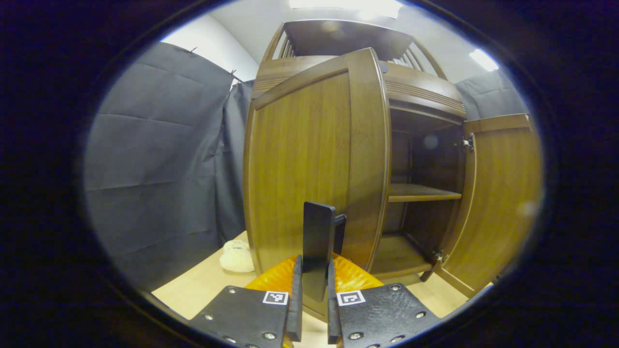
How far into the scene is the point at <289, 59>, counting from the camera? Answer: 14.4 cm.
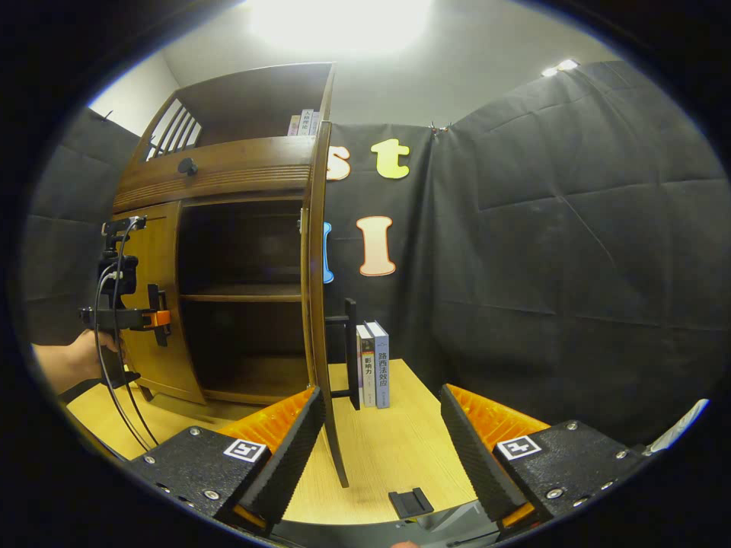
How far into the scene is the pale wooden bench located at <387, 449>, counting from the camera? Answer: 39.6 cm.
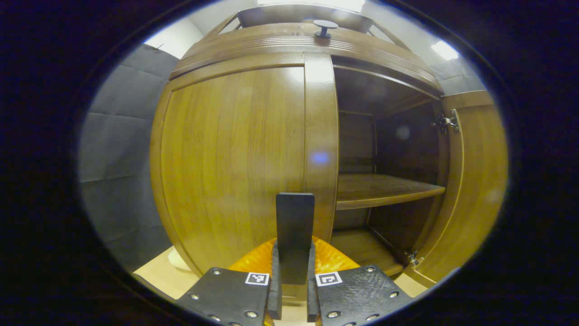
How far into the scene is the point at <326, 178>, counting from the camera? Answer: 14.4 cm.
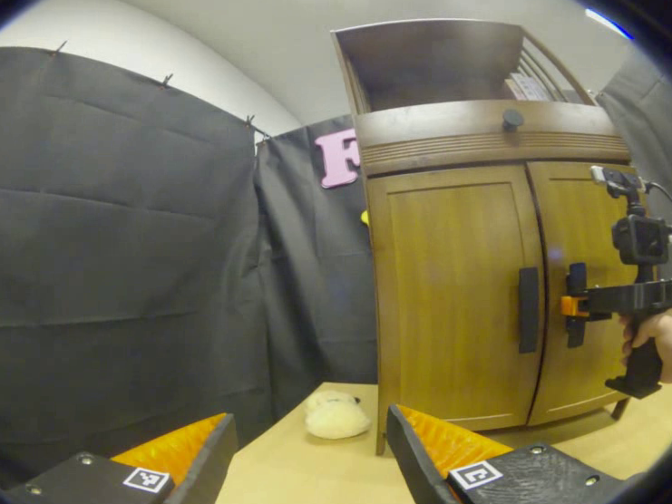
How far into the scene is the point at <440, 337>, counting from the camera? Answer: 37.5 cm.
